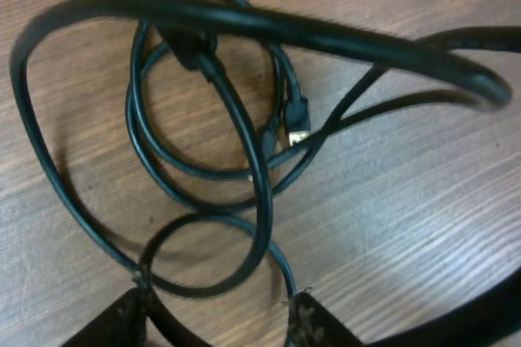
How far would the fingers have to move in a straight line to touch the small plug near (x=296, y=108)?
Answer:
Roughly 13.9 centimeters
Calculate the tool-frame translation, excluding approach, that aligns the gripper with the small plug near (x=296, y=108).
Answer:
Right 4.4 centimeters, then up 2.7 centimeters
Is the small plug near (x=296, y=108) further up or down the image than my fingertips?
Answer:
Up
